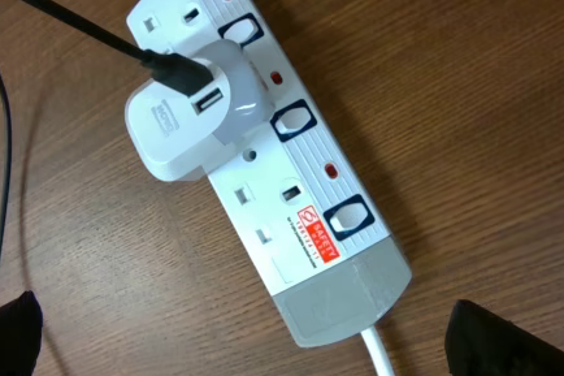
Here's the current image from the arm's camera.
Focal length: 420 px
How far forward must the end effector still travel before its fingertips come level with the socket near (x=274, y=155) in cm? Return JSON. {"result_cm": 12.1}
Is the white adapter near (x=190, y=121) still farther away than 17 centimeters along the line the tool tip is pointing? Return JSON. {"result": false}
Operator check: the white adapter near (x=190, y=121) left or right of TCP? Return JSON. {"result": "left"}
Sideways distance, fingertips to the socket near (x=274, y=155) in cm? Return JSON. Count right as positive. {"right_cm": 1.5}
